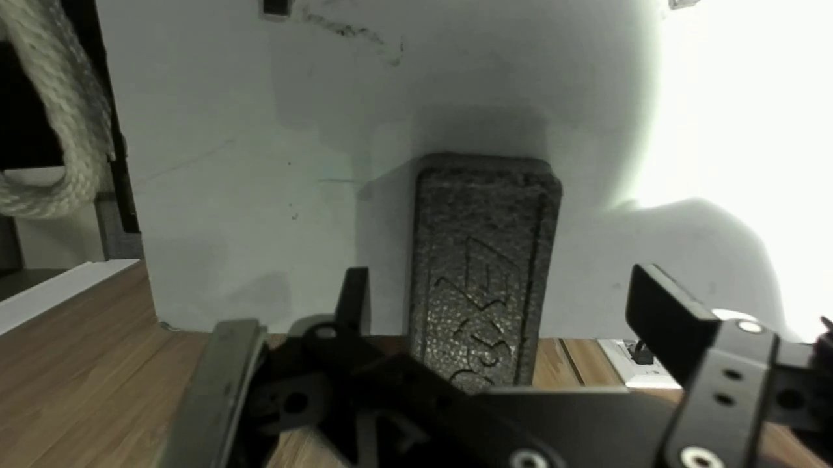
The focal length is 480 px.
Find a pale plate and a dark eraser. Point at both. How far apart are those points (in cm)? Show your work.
Pale plate: pixel (246, 214), depth ≈ 20.3 cm
Dark eraser: pixel (485, 273), depth ≈ 18.5 cm
Gap across the image ≈ 10.2 cm
Depth gap = 20.3 - 18.5 = 1.8 cm
Straight-line distance = √(gap across the image² + depth gap²) = √(10.2² + 1.8²) = 10.4 cm
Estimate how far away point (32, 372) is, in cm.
64.1
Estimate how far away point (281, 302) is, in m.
0.213
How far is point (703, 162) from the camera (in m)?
0.183
